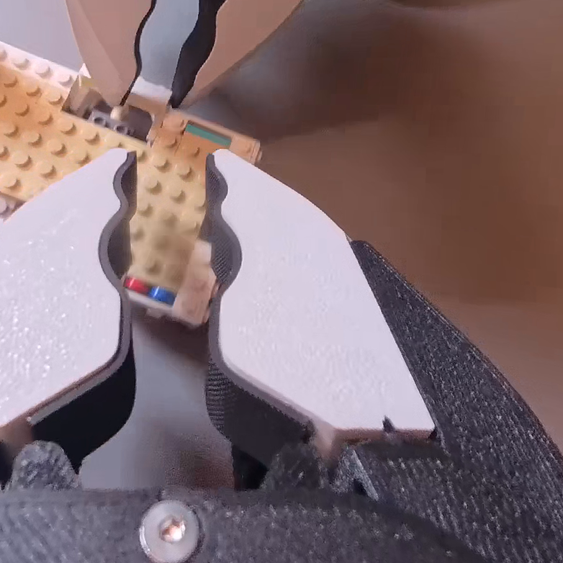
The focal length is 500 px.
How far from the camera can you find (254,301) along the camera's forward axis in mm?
84

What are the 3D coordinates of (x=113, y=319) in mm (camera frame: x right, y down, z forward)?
(-27, 5, 76)

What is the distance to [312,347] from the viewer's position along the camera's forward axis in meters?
0.080

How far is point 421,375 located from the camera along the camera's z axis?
0.079 metres

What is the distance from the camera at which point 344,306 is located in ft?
0.286

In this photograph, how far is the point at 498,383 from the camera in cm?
8.1

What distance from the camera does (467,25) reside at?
0.233 metres

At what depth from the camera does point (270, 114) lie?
19.2 centimetres

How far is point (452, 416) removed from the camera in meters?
0.076

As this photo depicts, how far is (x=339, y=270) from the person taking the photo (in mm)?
93

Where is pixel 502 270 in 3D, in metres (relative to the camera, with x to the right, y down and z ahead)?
(0.079, -0.008, 0.214)

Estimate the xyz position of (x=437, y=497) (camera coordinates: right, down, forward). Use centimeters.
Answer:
(1.6, 2.3, 6.7)
